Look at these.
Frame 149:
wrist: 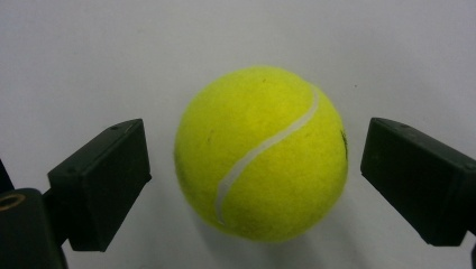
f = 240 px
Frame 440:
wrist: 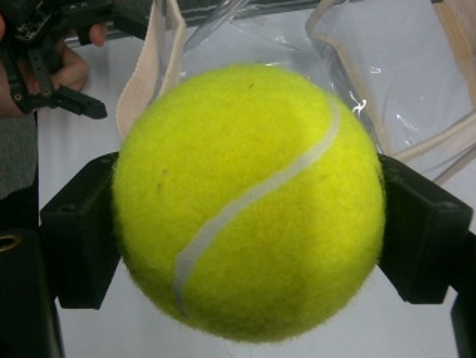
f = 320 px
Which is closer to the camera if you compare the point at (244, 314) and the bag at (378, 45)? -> the point at (244, 314)
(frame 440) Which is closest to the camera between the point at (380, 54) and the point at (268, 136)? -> the point at (268, 136)
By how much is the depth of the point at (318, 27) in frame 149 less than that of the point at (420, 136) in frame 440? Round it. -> 0.21 m
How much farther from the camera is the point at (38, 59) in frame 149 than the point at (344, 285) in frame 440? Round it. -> 0.08 m
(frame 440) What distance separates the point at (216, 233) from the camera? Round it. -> around 0.06 m
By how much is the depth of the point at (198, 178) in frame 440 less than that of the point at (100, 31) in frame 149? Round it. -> 0.08 m
